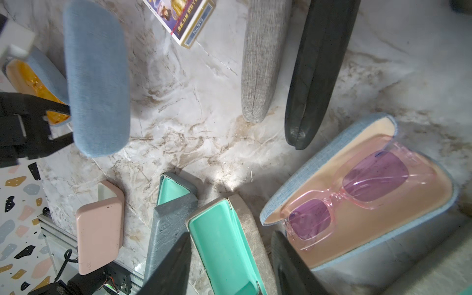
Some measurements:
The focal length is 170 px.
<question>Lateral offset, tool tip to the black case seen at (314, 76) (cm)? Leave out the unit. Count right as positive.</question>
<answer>+6.3</answer>
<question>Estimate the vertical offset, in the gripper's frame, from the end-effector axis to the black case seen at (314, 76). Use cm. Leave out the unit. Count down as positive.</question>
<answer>-7.6</answer>
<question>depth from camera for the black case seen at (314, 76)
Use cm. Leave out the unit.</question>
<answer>13.1</answer>
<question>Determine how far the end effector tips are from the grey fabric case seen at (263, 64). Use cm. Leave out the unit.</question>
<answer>12.8</answer>
